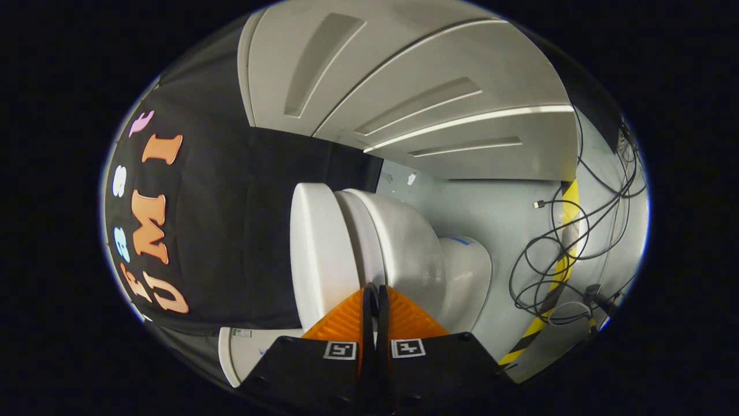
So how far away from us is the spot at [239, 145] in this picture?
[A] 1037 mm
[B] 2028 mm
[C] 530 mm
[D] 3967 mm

C

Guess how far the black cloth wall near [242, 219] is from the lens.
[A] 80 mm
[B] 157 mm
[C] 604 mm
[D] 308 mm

C

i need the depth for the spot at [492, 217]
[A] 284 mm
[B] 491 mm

A

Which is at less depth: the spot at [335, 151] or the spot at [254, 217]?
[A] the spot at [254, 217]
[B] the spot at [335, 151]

A

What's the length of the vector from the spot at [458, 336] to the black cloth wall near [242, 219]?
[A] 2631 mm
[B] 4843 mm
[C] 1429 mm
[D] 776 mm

D

